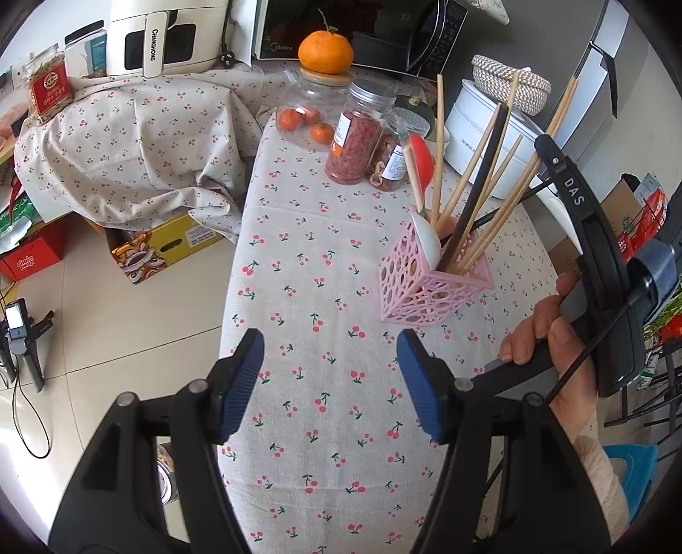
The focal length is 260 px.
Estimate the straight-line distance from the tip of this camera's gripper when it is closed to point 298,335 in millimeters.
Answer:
117

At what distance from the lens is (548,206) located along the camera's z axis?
38.1 cm

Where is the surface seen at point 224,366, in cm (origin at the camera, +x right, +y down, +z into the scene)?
(-3.8, 3.6, 8.6)

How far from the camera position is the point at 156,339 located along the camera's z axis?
0.473 meters

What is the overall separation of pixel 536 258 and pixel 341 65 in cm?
49.6

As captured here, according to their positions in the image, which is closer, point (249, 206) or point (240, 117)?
point (249, 206)

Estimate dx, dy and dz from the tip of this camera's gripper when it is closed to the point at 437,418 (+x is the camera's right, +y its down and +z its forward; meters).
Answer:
(0.034, 0.013, -0.063)

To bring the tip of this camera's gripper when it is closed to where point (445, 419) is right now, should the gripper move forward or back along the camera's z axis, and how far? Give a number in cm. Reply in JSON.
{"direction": "back", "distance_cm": 6.5}

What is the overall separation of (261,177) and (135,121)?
26.9cm

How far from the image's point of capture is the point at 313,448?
18.5cm

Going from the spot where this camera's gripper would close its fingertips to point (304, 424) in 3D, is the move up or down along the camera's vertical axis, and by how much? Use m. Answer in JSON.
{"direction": "down", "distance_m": 0.099}

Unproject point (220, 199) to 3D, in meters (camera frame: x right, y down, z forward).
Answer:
(-0.228, -0.142, 0.502)

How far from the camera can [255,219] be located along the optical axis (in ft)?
0.978

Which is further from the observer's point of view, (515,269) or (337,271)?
(515,269)

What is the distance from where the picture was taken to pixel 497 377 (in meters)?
0.134

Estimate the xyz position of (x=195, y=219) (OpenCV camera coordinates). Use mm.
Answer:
(-290, -105, 510)

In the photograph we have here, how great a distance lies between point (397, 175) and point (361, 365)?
26.4 cm

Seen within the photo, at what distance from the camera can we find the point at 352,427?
0.662ft

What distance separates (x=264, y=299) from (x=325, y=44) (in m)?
0.346

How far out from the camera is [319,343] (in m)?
0.241

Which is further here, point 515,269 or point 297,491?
point 515,269

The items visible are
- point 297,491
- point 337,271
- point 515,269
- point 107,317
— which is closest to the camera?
point 297,491

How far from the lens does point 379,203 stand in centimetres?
36.4

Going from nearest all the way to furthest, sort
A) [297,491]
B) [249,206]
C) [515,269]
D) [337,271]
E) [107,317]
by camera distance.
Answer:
[297,491]
[337,271]
[249,206]
[515,269]
[107,317]

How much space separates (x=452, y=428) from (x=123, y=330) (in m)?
0.650

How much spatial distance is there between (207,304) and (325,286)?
0.390m

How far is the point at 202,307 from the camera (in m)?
0.542
